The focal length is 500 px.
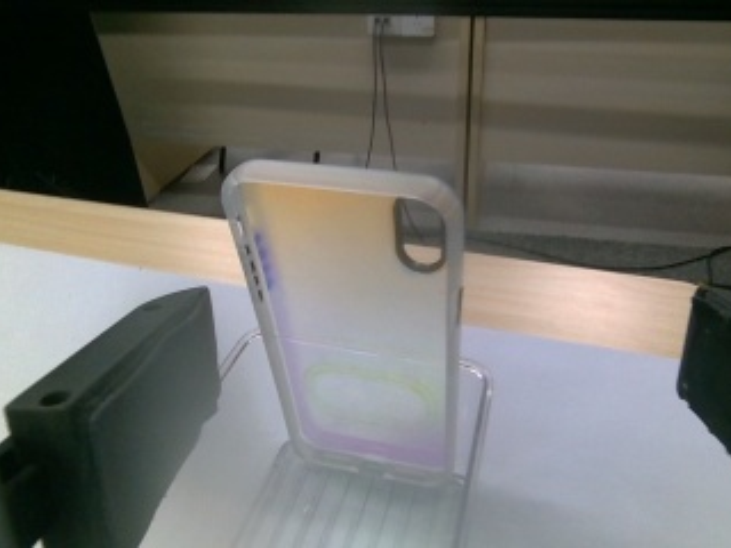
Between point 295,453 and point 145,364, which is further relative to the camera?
point 295,453

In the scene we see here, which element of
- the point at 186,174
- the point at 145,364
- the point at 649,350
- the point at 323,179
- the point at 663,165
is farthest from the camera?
the point at 186,174

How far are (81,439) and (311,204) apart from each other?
98 millimetres

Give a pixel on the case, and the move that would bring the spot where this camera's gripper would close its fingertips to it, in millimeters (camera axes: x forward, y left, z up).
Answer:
(362, 332), offset (69, 18, -15)

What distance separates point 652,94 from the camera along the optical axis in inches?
46.37

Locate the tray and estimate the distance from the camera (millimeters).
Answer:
(378, 510), 212 millimeters

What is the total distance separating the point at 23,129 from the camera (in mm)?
1342

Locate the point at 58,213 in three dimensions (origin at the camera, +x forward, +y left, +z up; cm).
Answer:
(49.6, 29.3, 5.8)

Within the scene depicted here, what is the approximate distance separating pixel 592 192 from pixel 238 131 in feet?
4.029

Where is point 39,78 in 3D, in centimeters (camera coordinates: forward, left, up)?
(122.7, 76.5, 46.2)

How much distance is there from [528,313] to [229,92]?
1.383 m

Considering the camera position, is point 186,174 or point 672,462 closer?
point 672,462

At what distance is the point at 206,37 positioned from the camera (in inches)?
55.19

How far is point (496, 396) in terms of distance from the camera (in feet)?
0.839

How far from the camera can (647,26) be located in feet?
3.593

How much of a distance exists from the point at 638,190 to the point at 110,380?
6.418 ft

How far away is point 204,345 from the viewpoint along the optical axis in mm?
88

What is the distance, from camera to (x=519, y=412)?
24.5 centimetres

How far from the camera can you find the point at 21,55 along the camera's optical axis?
1.195 metres
